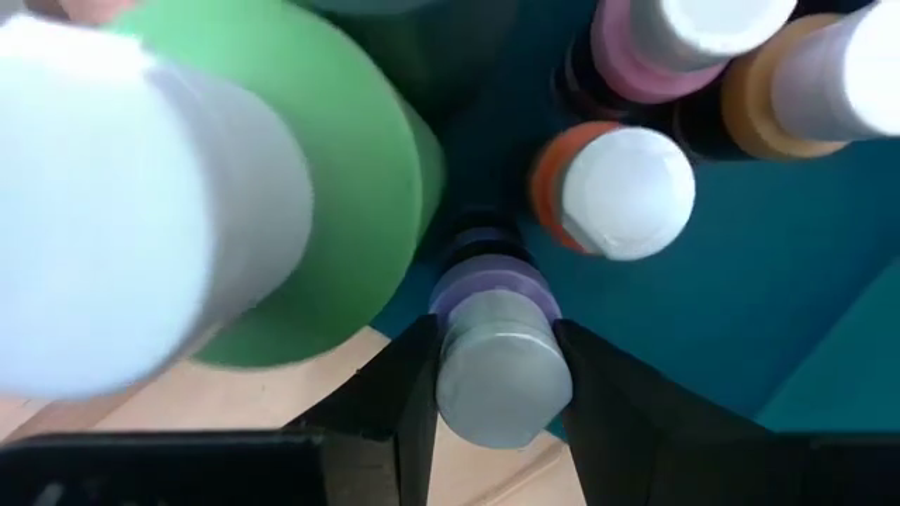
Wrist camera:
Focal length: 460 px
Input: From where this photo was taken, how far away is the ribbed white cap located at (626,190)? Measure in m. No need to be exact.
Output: Around 0.09 meters
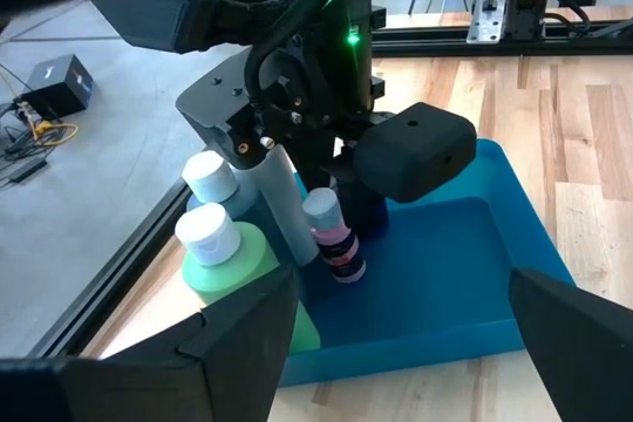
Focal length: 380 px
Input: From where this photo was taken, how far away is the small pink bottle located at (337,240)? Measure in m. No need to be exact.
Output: Around 0.31 meters
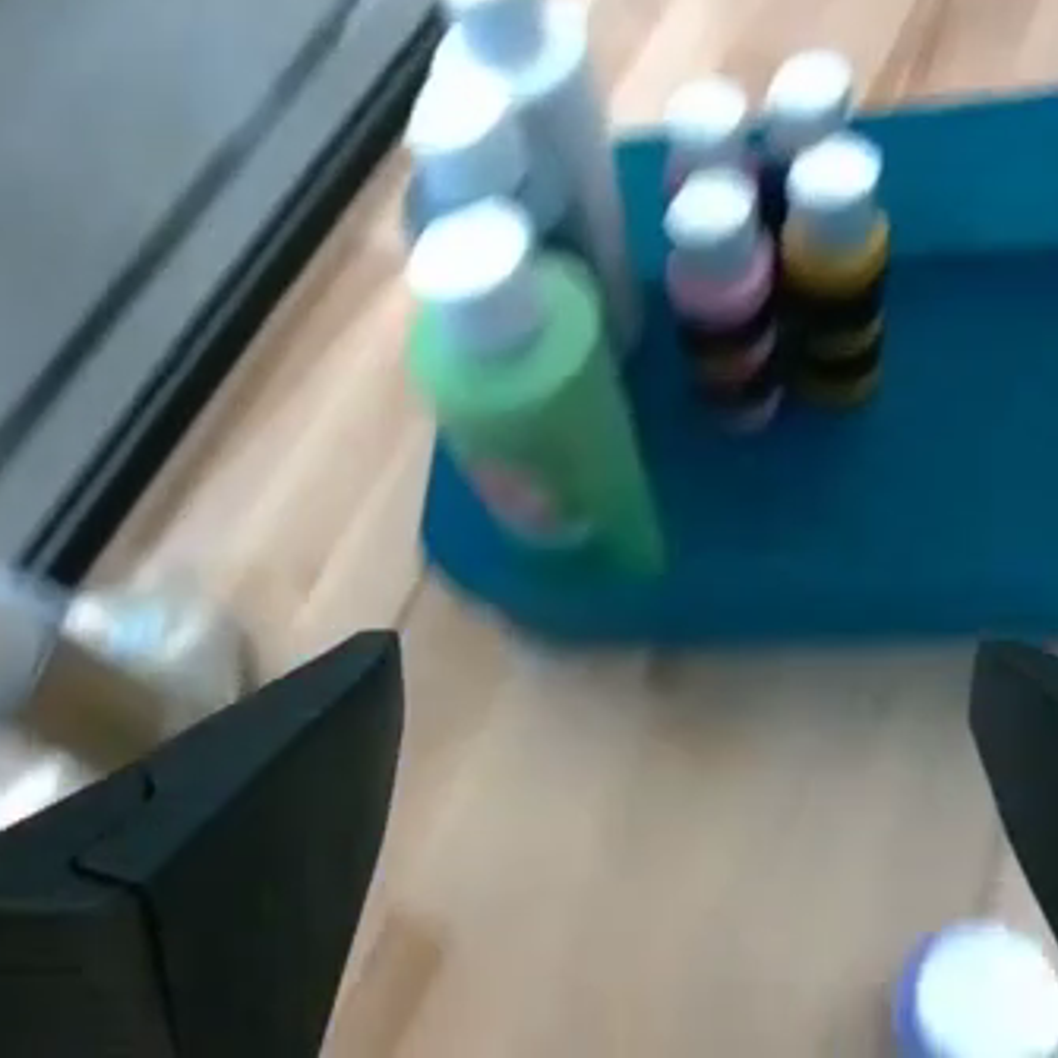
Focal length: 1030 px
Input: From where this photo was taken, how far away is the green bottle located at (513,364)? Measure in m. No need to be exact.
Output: Around 0.24 meters
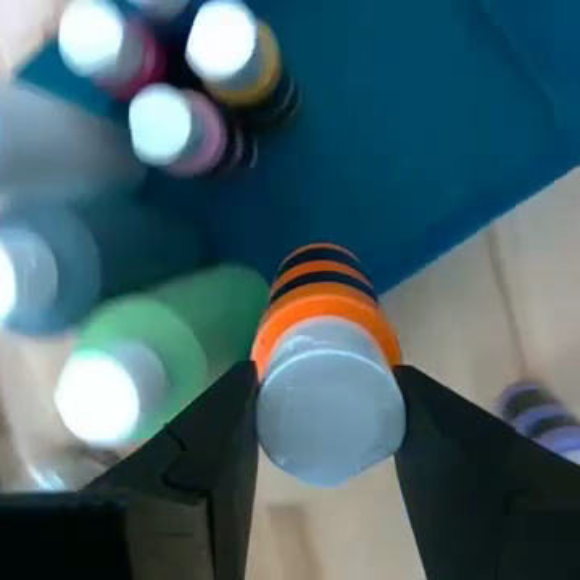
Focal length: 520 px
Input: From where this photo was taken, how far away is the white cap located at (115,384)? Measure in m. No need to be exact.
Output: Around 0.15 meters
